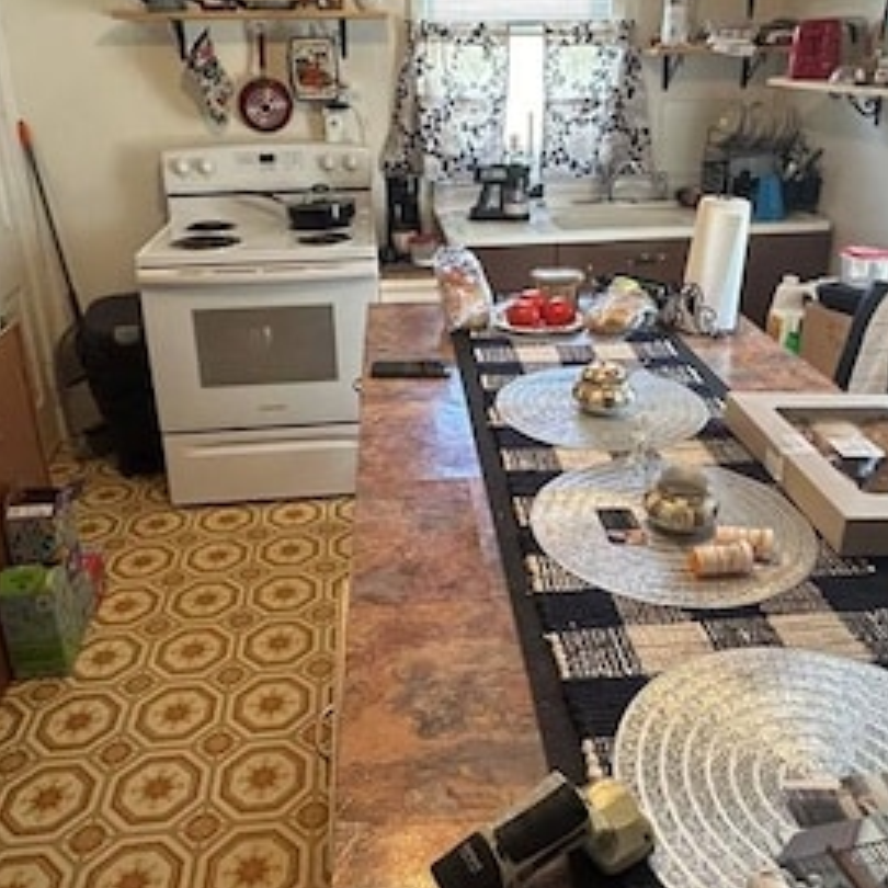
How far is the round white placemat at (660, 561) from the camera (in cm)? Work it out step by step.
Opposite edges: (530, 530), (820, 543)
Real span: about 37.1 cm
Span in pixels = sqrt((820 - 530)^2 + (543 - 530)^2) = 290 px
Focal length: about 850 px
Depth = focal length * real span / span in pixels = 850 * 37.1 / 290 = 108.7 cm
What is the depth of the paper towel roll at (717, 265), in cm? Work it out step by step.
Opposite edges: (724, 195), (706, 334)
Real span: about 30.3 cm
Span in pixels = sqrt((724 - 706)^2 + (334 - 195)^2) = 140 px
Depth = focal length * real span / span in pixels = 850 * 30.3 / 140 = 184.0 cm
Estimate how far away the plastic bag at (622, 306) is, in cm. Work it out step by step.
Opposite edges: (588, 309), (657, 309)
Real span: about 15.4 cm
Span in pixels = 657 - 588 = 69 px
Depth = focal length * real span / span in pixels = 850 * 15.4 / 69 = 189.7 cm
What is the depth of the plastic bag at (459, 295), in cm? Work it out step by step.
Opposite edges: (453, 246), (473, 330)
Real span: about 19.1 cm
Span in pixels = sqrt((473 - 453)^2 + (330 - 246)^2) = 86 px
Depth = focal length * real span / span in pixels = 850 * 19.1 / 86 = 188.8 cm
